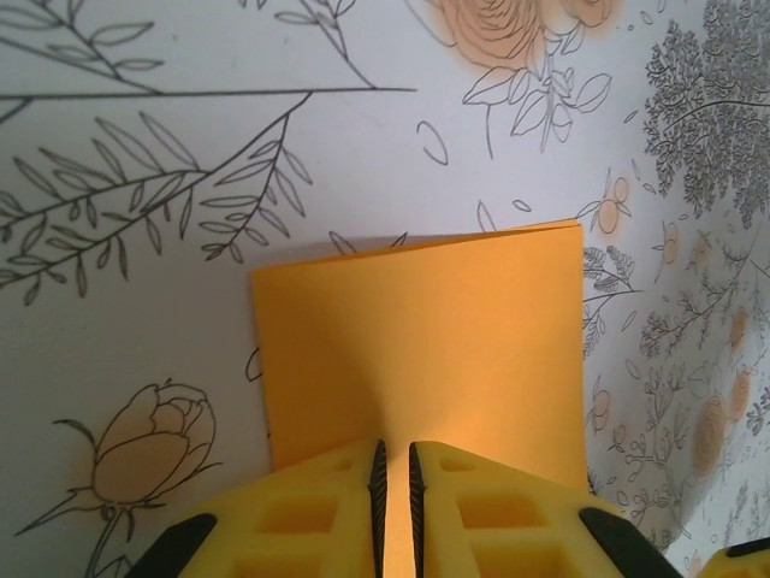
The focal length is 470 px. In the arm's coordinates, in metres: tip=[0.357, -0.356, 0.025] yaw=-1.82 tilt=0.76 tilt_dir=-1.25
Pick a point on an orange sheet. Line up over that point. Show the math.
Orange sheet: pixel (448, 342)
Going straight down, the gripper lands at: (387, 455)
Offset right in the picture ≈ 0.017 m
Offset up in the picture ≈ 0.022 m
Picture right, in the arm's axes = (cos(yaw), sin(yaw)) = (cos(-1.82), sin(-1.82)) = (-0.247, -0.969)
Picture up, in the arm's axes = (-sin(yaw), cos(yaw)) = (0.969, -0.247)
Move = offset right × picture right + offset up × picture up = 0.017 × (-0.247, -0.969) + 0.022 × (0.969, -0.247) = (0.017, -0.022) m
New position = tip + move = (0.357, -0.356) + (0.017, -0.022) = (0.374, -0.378) m
Length of the move = √(0.017² + (-0.022)²) = 0.028 m
Lined up before moving (within 0.02 m)? 0.028 ≥ 0.02, so no
